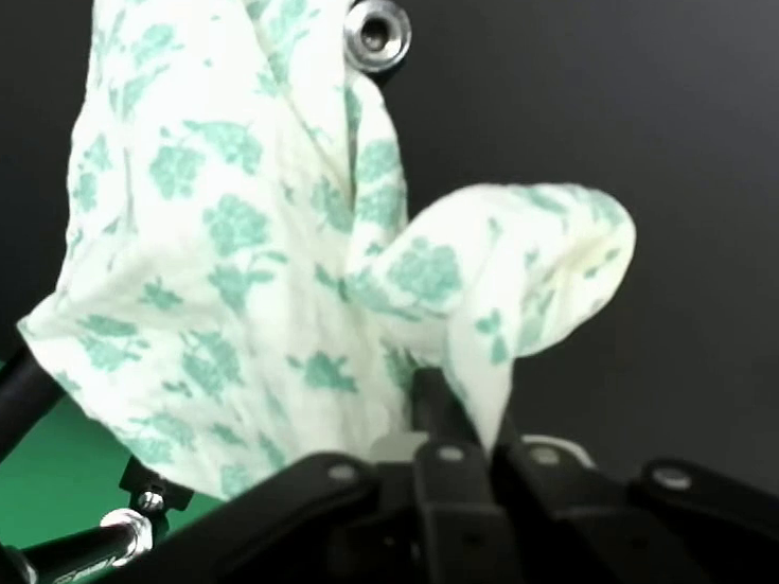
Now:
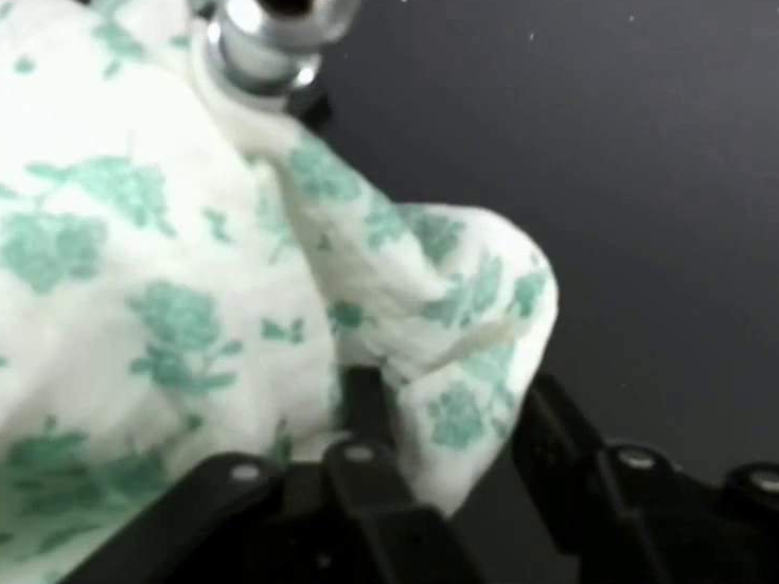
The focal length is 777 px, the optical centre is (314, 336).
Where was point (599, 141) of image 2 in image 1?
[631, 19]
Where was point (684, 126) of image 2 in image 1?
[703, 8]
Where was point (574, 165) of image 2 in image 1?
[609, 39]
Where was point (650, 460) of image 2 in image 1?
on the gripper
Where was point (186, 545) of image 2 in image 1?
on the gripper
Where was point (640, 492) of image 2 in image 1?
on the gripper
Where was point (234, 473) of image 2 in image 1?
on the gripper
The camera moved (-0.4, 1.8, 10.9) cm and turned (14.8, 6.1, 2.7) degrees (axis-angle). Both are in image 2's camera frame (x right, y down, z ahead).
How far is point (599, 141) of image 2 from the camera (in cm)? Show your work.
Match in image 1: (631, 19)
Lens distortion: small
Corrected for the turn = (631, 19) rotated by (-14.8, -6.1, -2.7) degrees = (511, 231)
Shift in y = 231 - 141 = 90 px
Pixels from centre = 231 - 336 = -105 px
Depth = (focal length * move down - pixels from centre * move ahead) / shift = (777 * 1.8 - (-105) * 10.9) / 90 = (1398.6 - (-1144.5)) / 90 = 2543.1 / 90 = 28.3 cm
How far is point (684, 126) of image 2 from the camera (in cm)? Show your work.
Match in image 1: (703, 8)
Lens distortion: small
Corrected for the turn = (703, 8) rotated by (-14.8, -6.1, -2.7) degrees = (572, 221)
Shift in x = 572 - 684 = -112 px
Pixels from centre = 572 - 314 = 258 px
Depth = (focal length * move right - pixels from centre * move ahead) / shift = (777 * (-0.4) - 258 * 10.9) / (-112) = (-310.8 - 2812.2) / (-112) = -3123 / (-112) = 27.9 cm
